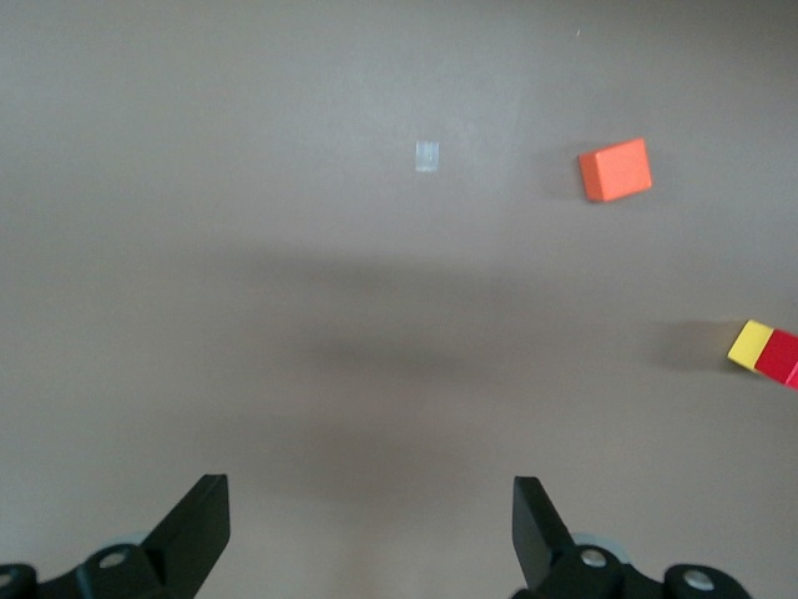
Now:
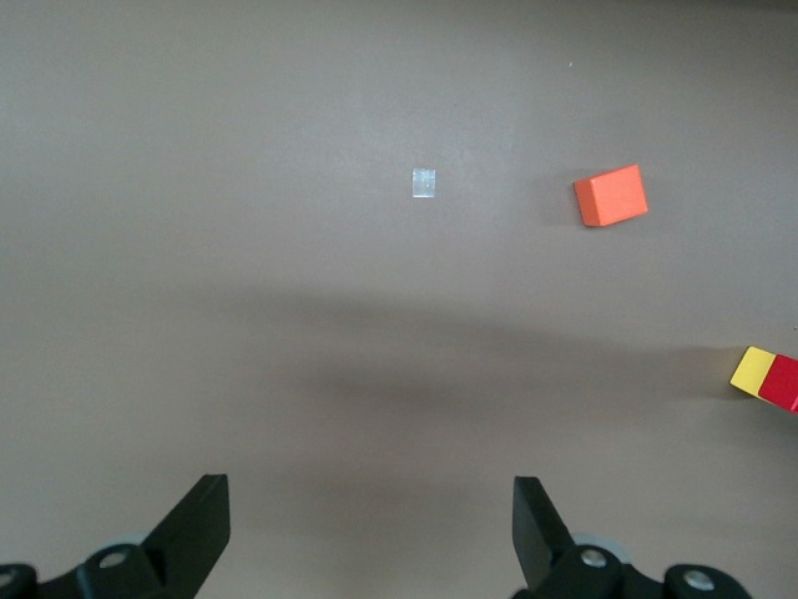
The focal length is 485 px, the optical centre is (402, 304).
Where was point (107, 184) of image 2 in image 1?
[110, 157]
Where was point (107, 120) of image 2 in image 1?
[107, 91]
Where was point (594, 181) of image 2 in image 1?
[598, 155]
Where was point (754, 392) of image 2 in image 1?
[751, 365]
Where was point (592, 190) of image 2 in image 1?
[597, 164]
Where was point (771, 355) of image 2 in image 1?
[769, 329]
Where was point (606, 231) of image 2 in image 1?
[610, 205]
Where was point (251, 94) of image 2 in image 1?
[252, 64]
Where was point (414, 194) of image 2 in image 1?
[417, 166]
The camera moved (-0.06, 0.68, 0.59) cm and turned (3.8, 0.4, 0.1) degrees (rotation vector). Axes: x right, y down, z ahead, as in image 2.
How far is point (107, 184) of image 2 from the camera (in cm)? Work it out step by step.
In image 1: (110, 157)
Lens distortion: small
Corrected for the turn = (110, 157) rotated by (-3.8, -0.4, -0.1) degrees = (110, 191)
Shift in y = 191 - 184 = 7 px, too small to triangulate
Estimated depth ~ 52.5 cm
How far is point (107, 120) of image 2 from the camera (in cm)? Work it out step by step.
In image 1: (107, 91)
Lens distortion: small
Corrected for the turn = (107, 91) rotated by (-3.8, -0.4, -0.1) degrees = (110, 128)
Shift in y = 128 - 120 = 8 px, too small to triangulate
Estimated depth ~ 51.4 cm
